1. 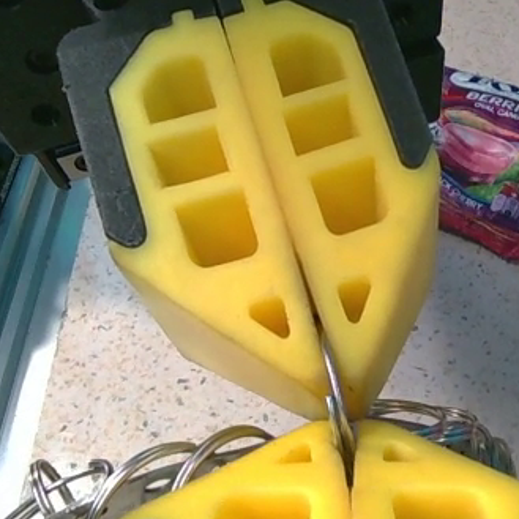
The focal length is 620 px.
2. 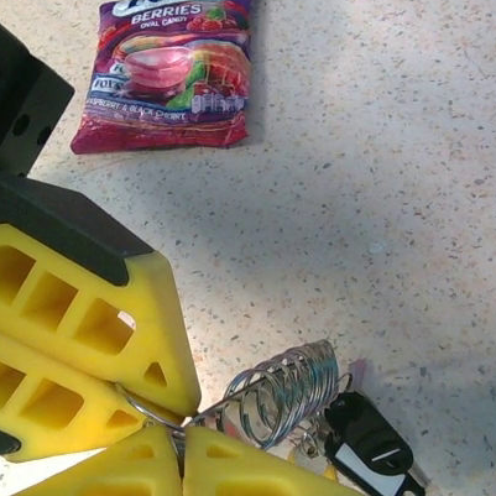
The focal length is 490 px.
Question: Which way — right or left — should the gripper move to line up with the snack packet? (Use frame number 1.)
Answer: right

